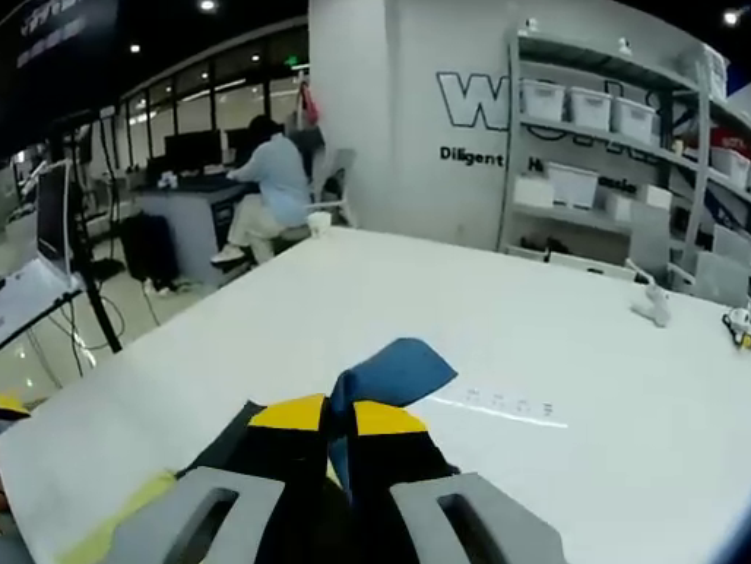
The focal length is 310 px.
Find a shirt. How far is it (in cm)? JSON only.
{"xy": [273, 167], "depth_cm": 199.6}
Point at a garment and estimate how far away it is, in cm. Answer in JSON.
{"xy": [253, 227], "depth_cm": 212.6}
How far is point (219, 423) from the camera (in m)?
0.360
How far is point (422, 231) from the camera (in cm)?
261.3
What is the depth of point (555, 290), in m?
0.635
